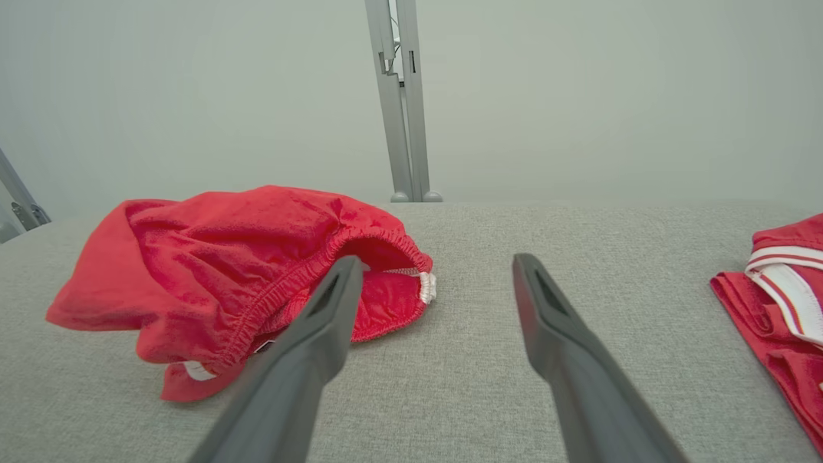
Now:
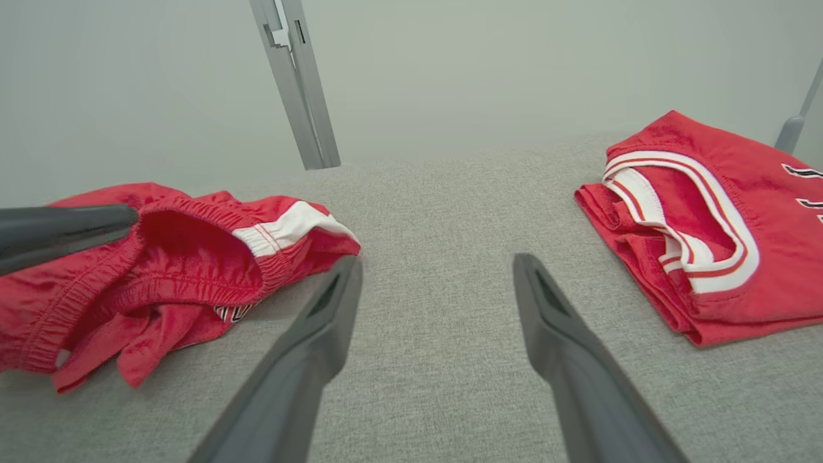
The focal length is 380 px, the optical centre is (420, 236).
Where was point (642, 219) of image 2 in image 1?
[800, 331]
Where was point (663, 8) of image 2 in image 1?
[806, 66]
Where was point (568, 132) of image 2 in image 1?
[677, 186]
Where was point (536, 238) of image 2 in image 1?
[668, 331]
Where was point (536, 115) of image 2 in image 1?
[643, 164]
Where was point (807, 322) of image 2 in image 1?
out of view
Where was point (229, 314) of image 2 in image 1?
hidden
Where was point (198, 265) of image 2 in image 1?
hidden
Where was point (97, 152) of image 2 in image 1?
[210, 154]
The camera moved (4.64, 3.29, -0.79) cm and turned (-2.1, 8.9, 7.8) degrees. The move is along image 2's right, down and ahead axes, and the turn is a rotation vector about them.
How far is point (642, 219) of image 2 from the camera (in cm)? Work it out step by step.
Match in image 1: (800, 331)
Lens distortion: too large to triangulate
Depth by eye ~ 27.4 cm
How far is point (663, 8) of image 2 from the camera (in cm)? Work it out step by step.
Match in image 1: (806, 66)
Lens distortion: too large to triangulate
Depth by eye ~ 63.0 cm
